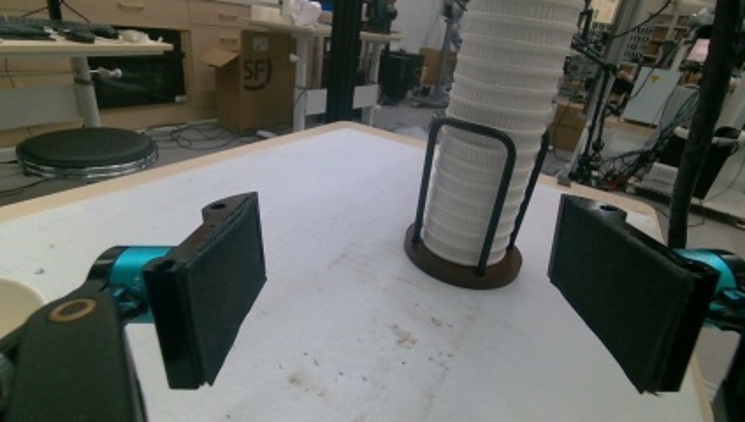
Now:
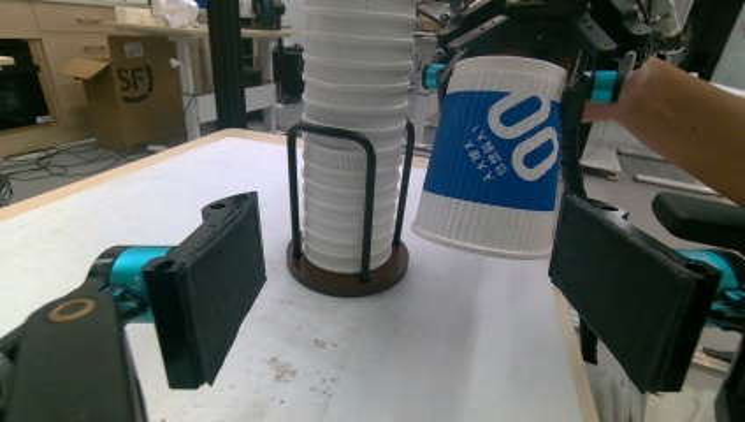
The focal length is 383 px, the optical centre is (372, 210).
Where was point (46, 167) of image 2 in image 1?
[177, 140]
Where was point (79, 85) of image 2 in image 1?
[212, 71]
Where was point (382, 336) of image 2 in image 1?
[494, 328]
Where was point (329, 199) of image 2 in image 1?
[459, 192]
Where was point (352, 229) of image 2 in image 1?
[476, 223]
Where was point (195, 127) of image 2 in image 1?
[301, 118]
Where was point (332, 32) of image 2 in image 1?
[495, 36]
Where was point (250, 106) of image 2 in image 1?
[356, 103]
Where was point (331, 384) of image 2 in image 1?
[447, 358]
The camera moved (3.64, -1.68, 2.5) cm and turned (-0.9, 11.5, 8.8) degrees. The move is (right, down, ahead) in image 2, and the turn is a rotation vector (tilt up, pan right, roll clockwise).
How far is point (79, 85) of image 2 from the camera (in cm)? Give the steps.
Match in image 1: (212, 71)
Lens distortion: small
Without the rotation = (212, 71) rotated by (0.9, -11.5, -8.8) degrees = (87, 83)
Shift in x = 87 − 79 = 8 px, too small to triangulate
Depth by eye ≈ 235.1 cm
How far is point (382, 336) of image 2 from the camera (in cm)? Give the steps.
Match in image 1: (494, 328)
Lens distortion: small
Without the rotation = (494, 328) rotated by (0.9, -11.5, -8.8) degrees = (428, 303)
Shift in x = 428 − 382 = 46 px
Pixels from centre = 428 − 372 = 56 px
Depth = (focal length × move right − pixels from centre × move ahead) ÷ shift = (383 × 3.64 − 56 × 2.5) ÷ 46 = (1394.12 − 140) ÷ 46 = 1254.12 ÷ 46 = 27.3 cm
